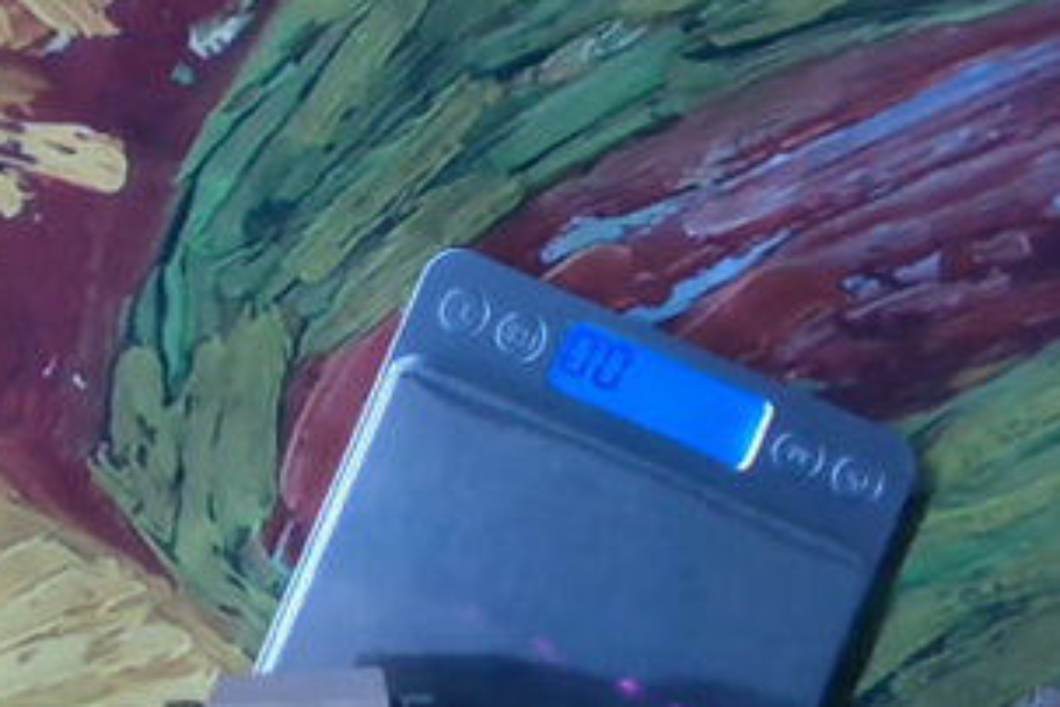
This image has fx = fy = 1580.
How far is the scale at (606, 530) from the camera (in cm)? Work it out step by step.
Actual span ~ 10.6 cm
Edges: (347, 454), (845, 661)
Span in pixels = sqrt((845 - 347)**2 + (661 - 454)**2) = 539 px
Depth = focal length * actual span / span in pixels = 1580 * 10.6 / 539 = 31.1 cm
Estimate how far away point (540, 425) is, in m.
0.313
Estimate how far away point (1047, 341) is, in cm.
32.3
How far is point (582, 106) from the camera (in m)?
0.326
